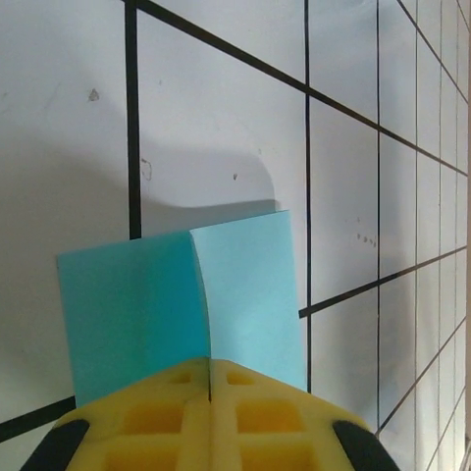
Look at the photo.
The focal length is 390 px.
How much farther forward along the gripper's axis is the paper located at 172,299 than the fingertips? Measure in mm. 22
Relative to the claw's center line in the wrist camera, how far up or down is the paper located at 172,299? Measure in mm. 7 up
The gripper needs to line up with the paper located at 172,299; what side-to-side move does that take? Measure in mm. 9 to the left
